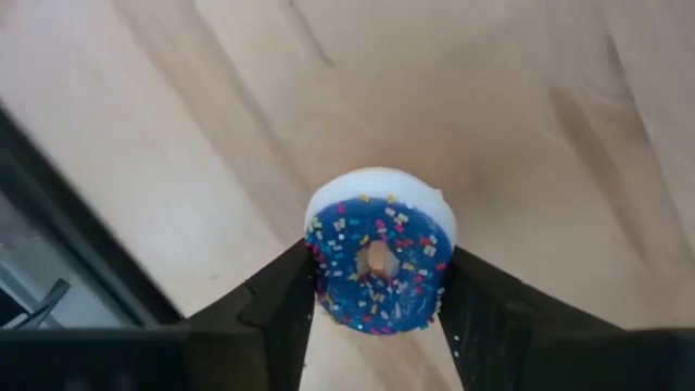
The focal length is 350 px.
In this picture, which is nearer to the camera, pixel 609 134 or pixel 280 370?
pixel 280 370

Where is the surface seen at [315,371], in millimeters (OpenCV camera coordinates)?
(-14, 79, 156)

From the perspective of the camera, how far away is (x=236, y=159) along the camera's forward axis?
0.401 ft

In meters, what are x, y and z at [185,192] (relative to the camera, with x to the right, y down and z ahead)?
(-0.061, -0.001, 0.132)

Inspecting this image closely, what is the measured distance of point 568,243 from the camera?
0.368 ft

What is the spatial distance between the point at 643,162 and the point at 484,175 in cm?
4.3

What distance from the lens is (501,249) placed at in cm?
11.7

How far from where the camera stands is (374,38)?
0.327 feet

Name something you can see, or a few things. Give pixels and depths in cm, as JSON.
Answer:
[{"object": "dark blue donut", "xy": [378, 264], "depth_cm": 9.8}]

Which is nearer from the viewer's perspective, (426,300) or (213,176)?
(426,300)

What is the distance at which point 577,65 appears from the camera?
9.3cm

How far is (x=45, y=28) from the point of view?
0.116 m

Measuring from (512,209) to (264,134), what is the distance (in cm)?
8.4

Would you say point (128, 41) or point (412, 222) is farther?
point (128, 41)

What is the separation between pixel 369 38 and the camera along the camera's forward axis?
0.328ft

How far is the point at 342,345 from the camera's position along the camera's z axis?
14.7cm

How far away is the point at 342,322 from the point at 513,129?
7.5cm

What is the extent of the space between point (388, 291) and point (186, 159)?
0.085m
